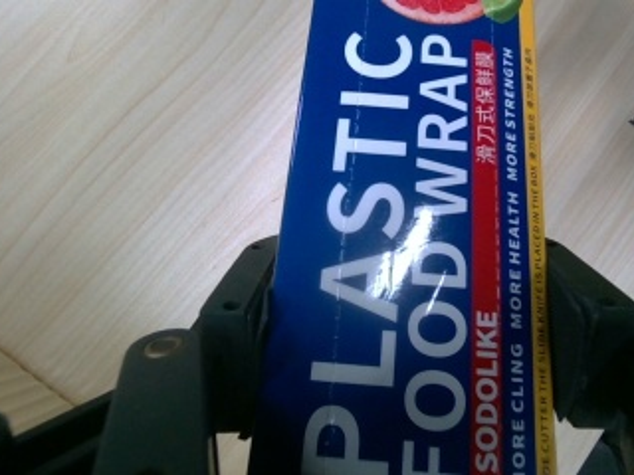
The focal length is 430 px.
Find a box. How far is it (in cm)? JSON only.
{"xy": [407, 390], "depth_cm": 7.9}
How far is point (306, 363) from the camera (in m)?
0.081
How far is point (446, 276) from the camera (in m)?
0.086
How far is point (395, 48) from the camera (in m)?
0.106
